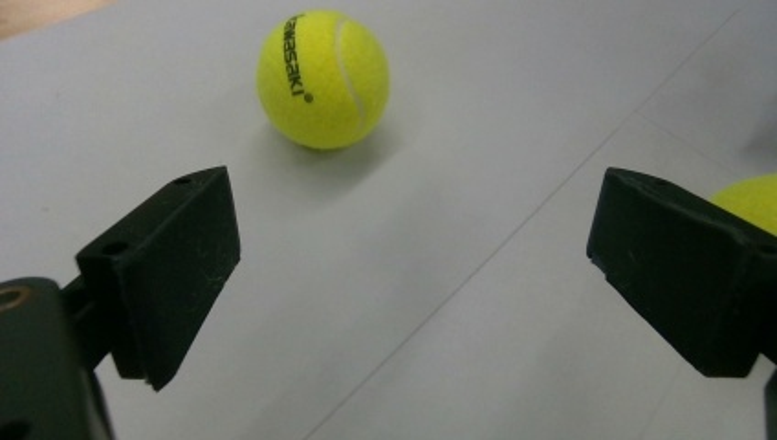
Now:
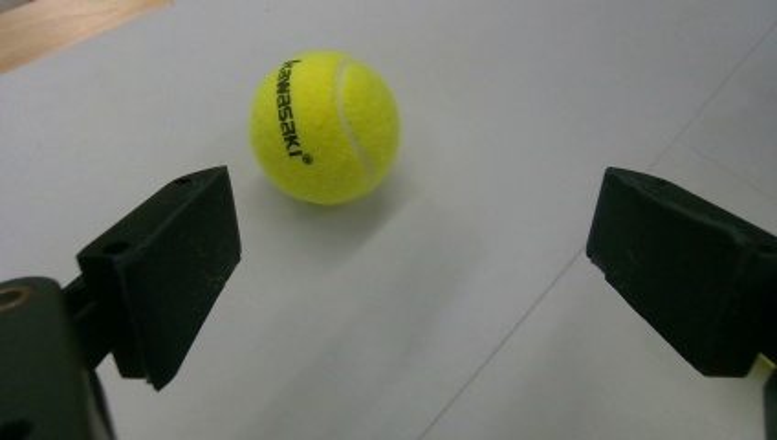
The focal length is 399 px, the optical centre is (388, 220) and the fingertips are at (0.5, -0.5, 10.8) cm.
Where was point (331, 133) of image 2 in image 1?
[330, 75]
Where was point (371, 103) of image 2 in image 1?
[365, 52]
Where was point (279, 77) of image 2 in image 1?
[285, 28]
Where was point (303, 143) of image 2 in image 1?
[305, 83]
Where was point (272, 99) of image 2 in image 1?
[278, 46]
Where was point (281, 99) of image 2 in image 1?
[287, 45]
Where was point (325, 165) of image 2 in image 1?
[323, 104]
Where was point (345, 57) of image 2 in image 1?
[344, 15]
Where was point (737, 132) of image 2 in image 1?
[689, 109]
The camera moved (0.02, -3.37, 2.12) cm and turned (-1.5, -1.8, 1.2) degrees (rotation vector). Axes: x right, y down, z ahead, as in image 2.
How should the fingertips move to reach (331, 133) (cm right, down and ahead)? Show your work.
In image 1: (330, 75)
Lens distortion: small
With the camera's turn undone = (330, 75) rotated by (1.5, 1.8, -1.2) degrees = (339, 65)
Parallax in y = 65 - 133 = -68 px
Pixels from centre = 65 - 220 = -155 px
Depth = (focal length * move down - pixels from centre * move ahead) / parallax = (399 * (-3.37) - (-155) * 2.12) / (-68) = (-1344.63 - (-328.6)) / (-68) = -1016.03 / (-68) = 14.9 cm
Right of the camera = (x - centre x) * depth / focal length = (331 - 388) * 14.9 / 399 = -2.1 cm
Down from the camera = (y - centre y) * depth / focal length = (133 - 220) * 14.9 / 399 = -3.2 cm
Offset = (right, down, depth) - fingertips = (-2.1, -3.2, 14.9) - (0.5, -0.5, 10.8) = (-2.6, -2.7, 4.1) cm
Between the fingers? no
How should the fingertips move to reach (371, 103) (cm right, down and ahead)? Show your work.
In image 1: (365, 52)
Lens distortion: small
With the camera's turn undone = (365, 52) rotated by (1.5, 1.8, -1.2) degrees = (374, 40)
Parallax in y = 40 - 103 = -63 px
Pixels from centre = 40 - 220 = -180 px
Depth = (focal length * move down - pixels from centre * move ahead) / parallax = (399 * (-3.37) - (-180) * 2.12) / (-63) = (-1344.63 - (-381.6)) / (-63) = -963.03 / (-63) = 15.3 cm
Right of the camera = (x - centre x) * depth / focal length = (371 - 388) * 15.3 / 399 = -0.7 cm
Down from the camera = (y - centre y) * depth / focal length = (103 - 220) * 15.3 / 399 = -4.5 cm
Offset = (right, down, depth) - fingertips = (-0.7, -4.5, 15.3) - (0.5, -0.5, 10.8) = (-1.2, -4.0, 4.5) cm
Between the fingers? no
